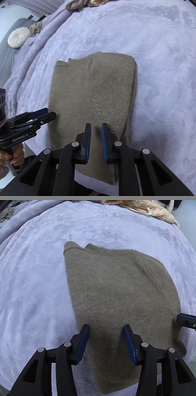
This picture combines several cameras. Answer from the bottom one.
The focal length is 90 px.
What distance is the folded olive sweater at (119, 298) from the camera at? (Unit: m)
Roughly 0.135 m.

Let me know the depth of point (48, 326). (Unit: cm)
The depth is 15.1 cm.

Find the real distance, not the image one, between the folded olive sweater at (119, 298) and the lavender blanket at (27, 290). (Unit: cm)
Just about 19.1 cm.

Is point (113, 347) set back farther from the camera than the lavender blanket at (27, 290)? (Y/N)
N

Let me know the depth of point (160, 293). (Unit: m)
0.145 m, roughly.

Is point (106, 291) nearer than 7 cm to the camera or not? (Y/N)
N

